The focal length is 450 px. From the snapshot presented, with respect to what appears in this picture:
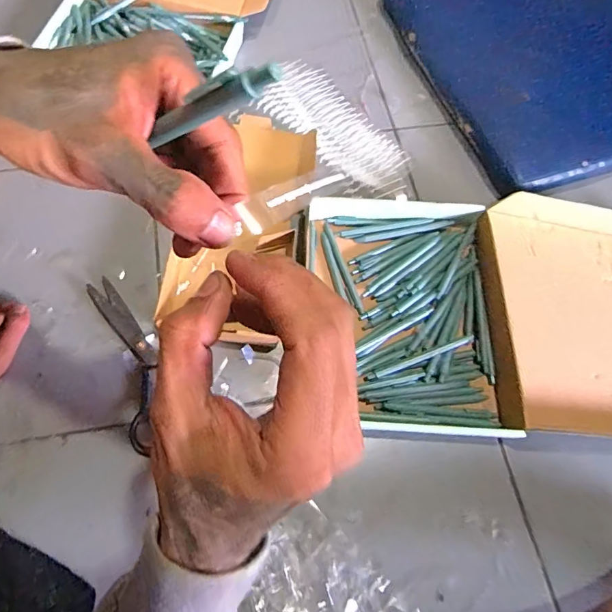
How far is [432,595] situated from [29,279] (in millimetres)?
620

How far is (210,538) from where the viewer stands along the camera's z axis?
0.192 m

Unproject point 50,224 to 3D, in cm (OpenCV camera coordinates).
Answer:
(-36.9, -11.8, 60.4)

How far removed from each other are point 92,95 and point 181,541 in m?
0.185

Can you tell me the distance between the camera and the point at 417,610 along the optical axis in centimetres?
52.3

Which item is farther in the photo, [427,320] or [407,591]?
[427,320]

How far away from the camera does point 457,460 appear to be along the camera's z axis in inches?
23.11

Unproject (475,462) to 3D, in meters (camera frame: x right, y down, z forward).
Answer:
(0.197, 0.182, 0.582)

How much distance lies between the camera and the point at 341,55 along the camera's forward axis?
0.772m

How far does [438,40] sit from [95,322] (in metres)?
0.728

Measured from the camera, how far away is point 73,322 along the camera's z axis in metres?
0.579

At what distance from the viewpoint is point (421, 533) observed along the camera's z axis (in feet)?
1.799

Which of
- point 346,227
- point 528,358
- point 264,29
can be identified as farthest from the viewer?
point 264,29

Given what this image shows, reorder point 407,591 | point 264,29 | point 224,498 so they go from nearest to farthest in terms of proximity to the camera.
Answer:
point 224,498
point 407,591
point 264,29

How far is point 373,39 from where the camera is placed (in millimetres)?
783

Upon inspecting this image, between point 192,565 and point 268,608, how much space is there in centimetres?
37.1

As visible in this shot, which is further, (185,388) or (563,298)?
(563,298)

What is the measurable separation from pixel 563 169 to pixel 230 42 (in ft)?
1.831

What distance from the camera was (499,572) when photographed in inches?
20.99

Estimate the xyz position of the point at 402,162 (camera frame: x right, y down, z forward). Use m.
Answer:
(0.149, -0.230, 0.712)

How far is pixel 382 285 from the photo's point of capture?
2.078ft

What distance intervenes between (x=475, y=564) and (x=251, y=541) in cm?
42.6

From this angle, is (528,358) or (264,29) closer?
(528,358)
